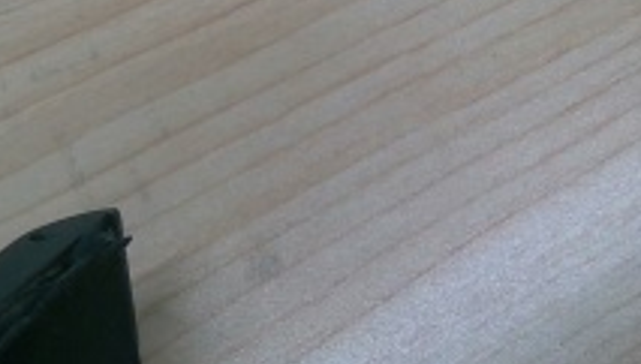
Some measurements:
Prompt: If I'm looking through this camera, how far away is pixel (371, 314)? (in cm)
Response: It's 9.8 cm away.

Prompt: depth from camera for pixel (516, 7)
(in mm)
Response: It's 123 mm away.

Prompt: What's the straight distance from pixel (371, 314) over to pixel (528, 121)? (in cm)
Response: I get 4.3 cm.

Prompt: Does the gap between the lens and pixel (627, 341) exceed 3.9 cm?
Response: yes

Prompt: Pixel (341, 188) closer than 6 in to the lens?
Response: yes

